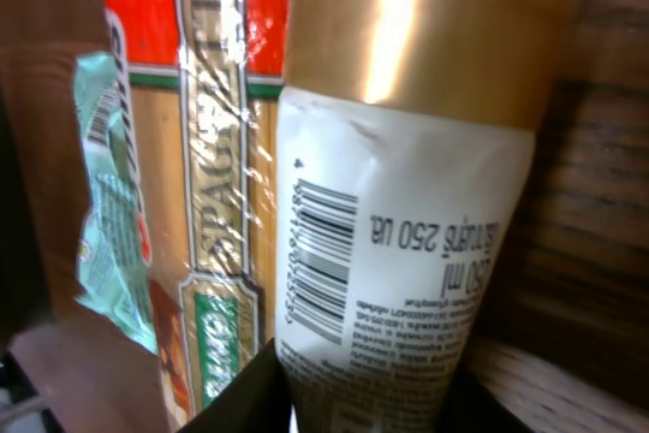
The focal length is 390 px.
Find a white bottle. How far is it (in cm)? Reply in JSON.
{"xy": [405, 144], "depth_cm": 5.4}
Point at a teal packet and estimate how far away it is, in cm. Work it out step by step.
Position in the image: (112, 268)
Edge pixels: (83, 57), (117, 324)
Size in pixels = √((117 − 83)² + (324 − 57)²) = 269 px
Real size ≈ 11.8 cm
Distance from the camera = focal length × real size ÷ size in pixels = 390 × 11.8 ÷ 269 = 17.1 cm
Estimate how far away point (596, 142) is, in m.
0.077
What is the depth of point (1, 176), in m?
0.343
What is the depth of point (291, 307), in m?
0.071
